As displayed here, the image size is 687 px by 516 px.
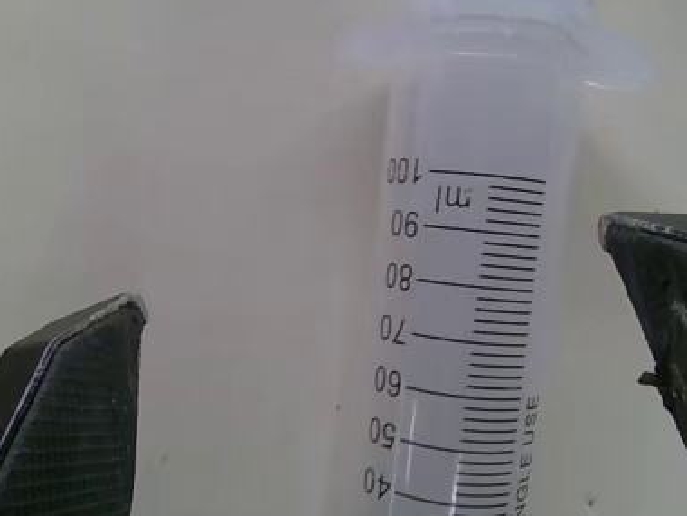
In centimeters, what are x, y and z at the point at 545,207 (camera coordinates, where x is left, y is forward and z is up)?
(-3.5, 12.6, 0.9)

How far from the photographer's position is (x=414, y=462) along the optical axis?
0.424ft

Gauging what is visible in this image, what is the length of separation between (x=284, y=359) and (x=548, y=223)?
0.061m

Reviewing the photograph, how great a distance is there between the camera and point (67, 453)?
0.239 feet

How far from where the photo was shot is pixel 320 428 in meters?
0.153

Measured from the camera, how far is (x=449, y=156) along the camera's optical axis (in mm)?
125

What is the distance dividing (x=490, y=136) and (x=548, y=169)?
1.2 centimetres

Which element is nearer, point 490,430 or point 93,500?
point 93,500

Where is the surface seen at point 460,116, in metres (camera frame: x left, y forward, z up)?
(-0.020, 0.124, 0.024)

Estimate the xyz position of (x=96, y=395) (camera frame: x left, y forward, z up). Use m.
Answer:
(0.029, 0.082, -0.016)

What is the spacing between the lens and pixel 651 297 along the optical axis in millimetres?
91

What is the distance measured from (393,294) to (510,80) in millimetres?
42

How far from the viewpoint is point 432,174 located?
127 mm

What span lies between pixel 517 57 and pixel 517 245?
0.032m

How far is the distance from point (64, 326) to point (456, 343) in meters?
0.068

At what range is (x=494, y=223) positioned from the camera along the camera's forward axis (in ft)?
0.408

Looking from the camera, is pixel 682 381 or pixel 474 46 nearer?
pixel 682 381

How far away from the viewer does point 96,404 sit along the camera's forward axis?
0.082 m

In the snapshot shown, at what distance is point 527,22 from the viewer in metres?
0.124

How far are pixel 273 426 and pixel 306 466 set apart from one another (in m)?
0.011
